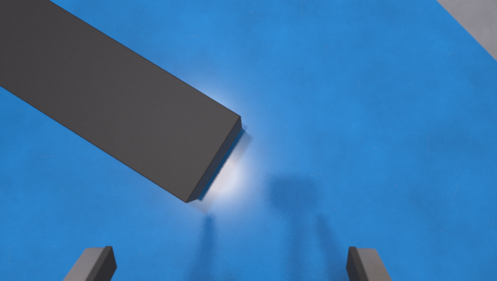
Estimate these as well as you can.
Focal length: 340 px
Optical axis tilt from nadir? 7 deg
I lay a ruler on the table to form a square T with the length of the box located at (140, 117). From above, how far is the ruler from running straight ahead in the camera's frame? 32 deg
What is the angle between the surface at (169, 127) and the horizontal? 0 deg
